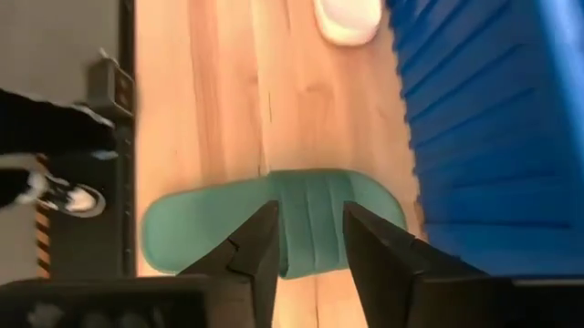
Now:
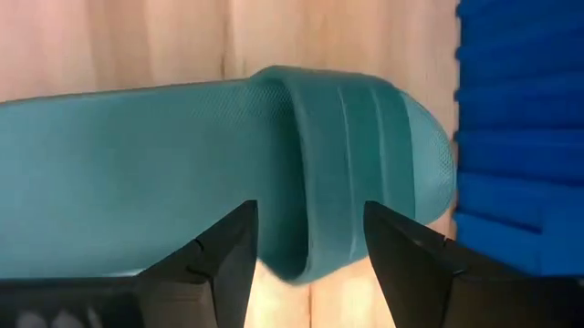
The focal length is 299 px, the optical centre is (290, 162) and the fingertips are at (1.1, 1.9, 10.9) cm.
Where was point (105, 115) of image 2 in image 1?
[205, 195]
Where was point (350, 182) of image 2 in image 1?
[311, 227]
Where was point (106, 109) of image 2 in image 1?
[205, 193]
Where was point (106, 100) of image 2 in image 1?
[206, 189]
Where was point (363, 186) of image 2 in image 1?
[321, 226]
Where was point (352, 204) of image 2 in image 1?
[314, 239]
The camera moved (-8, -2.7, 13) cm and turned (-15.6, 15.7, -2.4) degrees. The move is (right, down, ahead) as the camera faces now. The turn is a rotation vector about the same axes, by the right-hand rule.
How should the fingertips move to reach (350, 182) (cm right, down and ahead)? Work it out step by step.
Match in image 1: (311, 227)
Lens distortion: small
Without the rotation = (311, 227) rotated by (15.6, -15.7, 2.4) degrees = (227, 144)
Disparity in x = 227 − 350 = -123 px
Pixels from centre = 227 − 290 = -63 px
Depth = (focal length × move right − pixels from centre × move ahead) ÷ disparity = (299 × (-8) − (-63) × 13) ÷ (-123) = (-2392 − (-819)) ÷ (-123) = -1573 ÷ (-123) = 12.8 cm
Right of the camera = (x − centre x) × depth ÷ focal length = (350 − 290) × 12.8 ÷ 299 = 2.6 cm
Down from the camera = (y − centre y) × depth ÷ focal length = (182 − 162) × 12.8 ÷ 299 = 0.9 cm
From the fingertips = (right, down, depth) − fingertips = (2.6, 0.9, 12.8) − (1.1, 1.9, 10.9) = (1.5, -1.0, 1.9) cm
Between the fingers? no
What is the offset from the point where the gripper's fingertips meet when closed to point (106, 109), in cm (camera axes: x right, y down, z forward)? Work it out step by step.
Match in image 1: (205, 193)
Lens distortion: small
Without the rotation = (205, 193) rotated by (15.6, -15.7, 2.4) degrees = (105, 103)
Disparity in y = 103 − 109 = -6 px, too small to triangulate
Depth ≈ 12.5 cm
Right of the camera = (x − centre x) × depth ÷ focal length = (106 − 290) × 12.5 ÷ 299 = -7.7 cm
Down from the camera = (y − centre y) × depth ÷ focal length = (109 − 162) × 12.5 ÷ 299 = -2.2 cm
From the fingertips = (right, down, depth) − fingertips = (-7.7, -2.2, 12.5) − (1.1, 1.9, 10.9) = (-8.8, -4.1, 1.6) cm
Between the fingers? no
